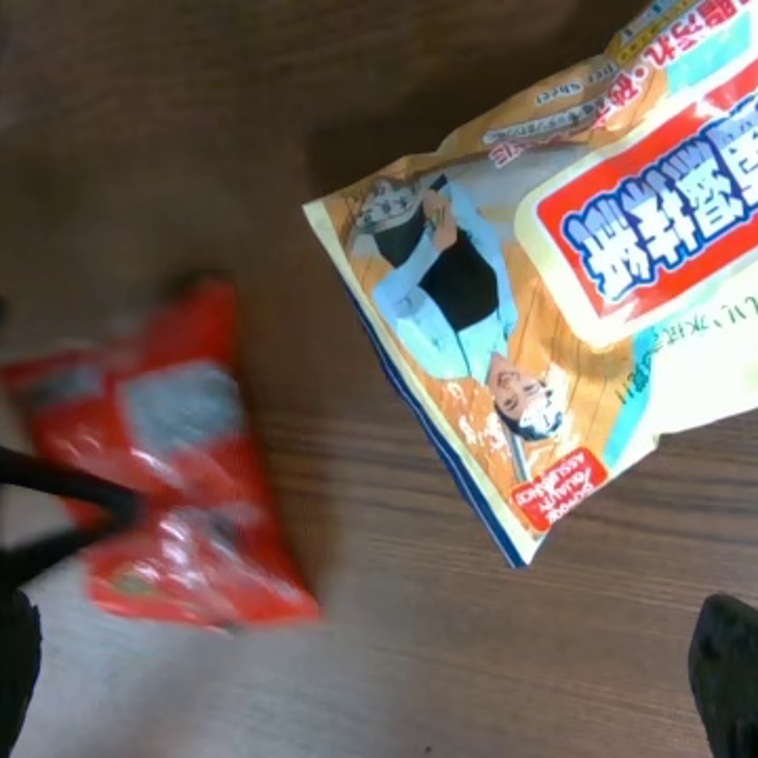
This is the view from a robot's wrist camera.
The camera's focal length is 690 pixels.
Report fingertip-to-red snack packet at (127, 403) range. Answer in inches. The distance from the fingertips to the red snack packet at (127, 403) is 8.6 inches.
